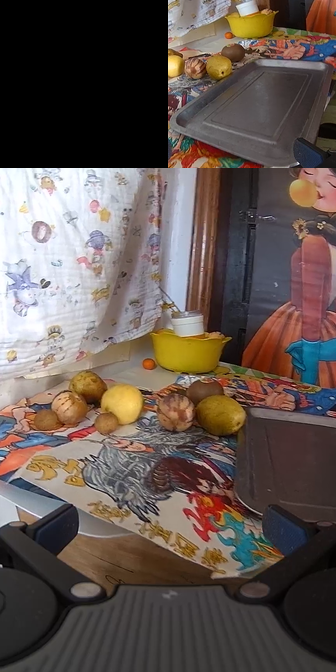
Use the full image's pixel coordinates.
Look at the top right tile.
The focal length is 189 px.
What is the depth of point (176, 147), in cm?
24.1
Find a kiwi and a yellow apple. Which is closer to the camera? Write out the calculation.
Kiwi: at (233, 52), depth ~ 48.9 cm
Yellow apple: at (172, 66), depth ~ 44.4 cm
Depths: 44.4 < 48.9
Closer: yellow apple
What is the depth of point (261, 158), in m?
0.19
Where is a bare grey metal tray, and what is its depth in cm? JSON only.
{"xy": [255, 107], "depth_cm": 30.0}
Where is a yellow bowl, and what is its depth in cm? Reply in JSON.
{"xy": [252, 24], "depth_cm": 67.2}
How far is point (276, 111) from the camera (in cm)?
28.2
